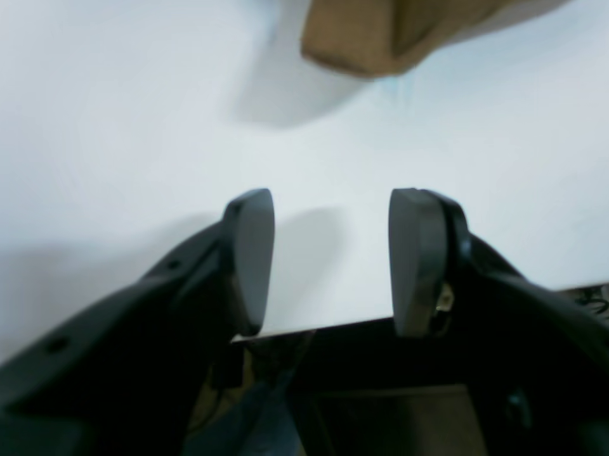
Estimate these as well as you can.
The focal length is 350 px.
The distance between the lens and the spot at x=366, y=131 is 5 inches.
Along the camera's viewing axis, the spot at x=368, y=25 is 4 inches out.
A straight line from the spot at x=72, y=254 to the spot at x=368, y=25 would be 8 inches long.
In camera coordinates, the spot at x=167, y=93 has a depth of 6 inches.
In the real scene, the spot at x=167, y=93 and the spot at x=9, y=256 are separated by 7 inches, point to point.
